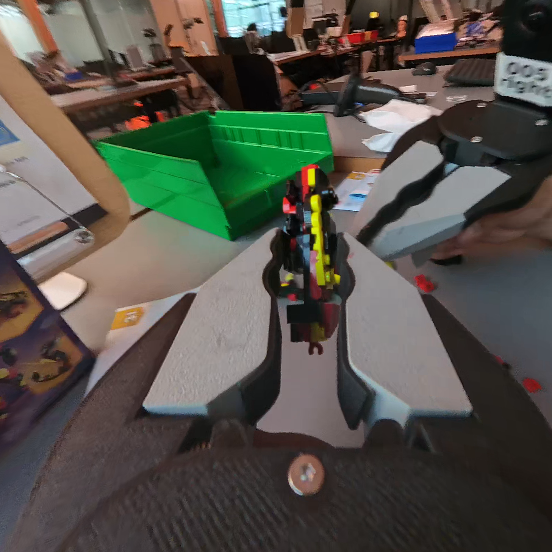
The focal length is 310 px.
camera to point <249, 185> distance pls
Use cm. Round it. 51 cm
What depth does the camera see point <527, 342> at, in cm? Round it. 20 cm
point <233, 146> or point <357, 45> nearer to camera point <233, 146>
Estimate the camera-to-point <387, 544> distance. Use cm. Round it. 4 cm
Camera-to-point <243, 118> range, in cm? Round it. 52 cm
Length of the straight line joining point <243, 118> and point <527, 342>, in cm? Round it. 51 cm
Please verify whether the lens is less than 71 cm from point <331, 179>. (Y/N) Y
